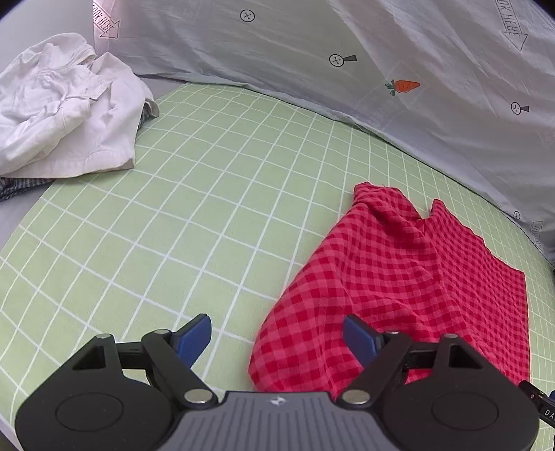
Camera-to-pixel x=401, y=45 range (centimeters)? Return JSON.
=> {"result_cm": 37.8}
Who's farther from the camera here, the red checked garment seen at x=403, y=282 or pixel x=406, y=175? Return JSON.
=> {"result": "pixel x=406, y=175"}
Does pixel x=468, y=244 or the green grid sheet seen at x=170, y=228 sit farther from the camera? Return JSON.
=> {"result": "pixel x=468, y=244"}
